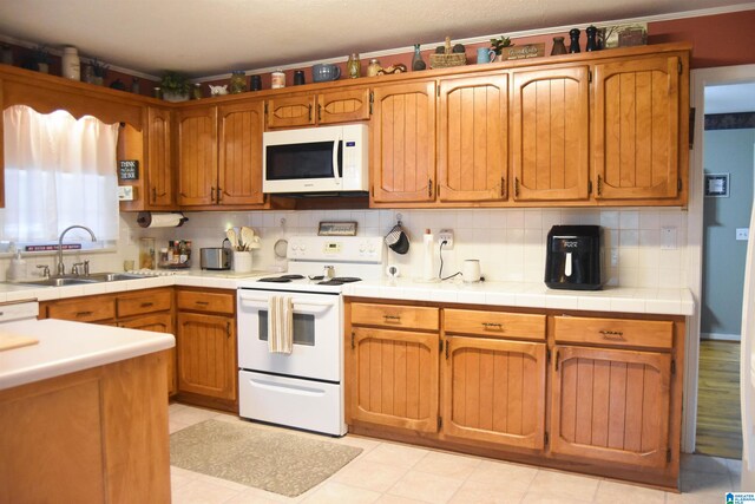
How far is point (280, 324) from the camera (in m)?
3.385
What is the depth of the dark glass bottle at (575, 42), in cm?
308.2
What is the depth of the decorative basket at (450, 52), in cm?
334.0
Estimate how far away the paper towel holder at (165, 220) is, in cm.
429.7
